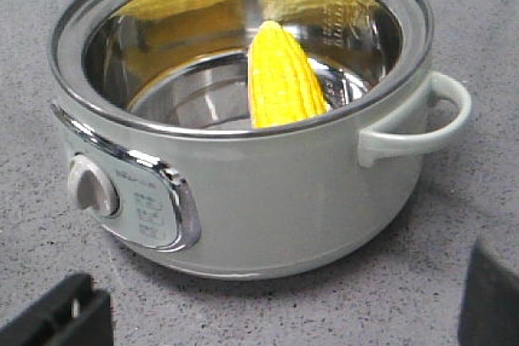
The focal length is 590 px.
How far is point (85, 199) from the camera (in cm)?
33.5
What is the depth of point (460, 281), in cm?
38.0
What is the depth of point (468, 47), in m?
0.588
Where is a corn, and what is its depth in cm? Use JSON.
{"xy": [283, 81], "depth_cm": 39.3}
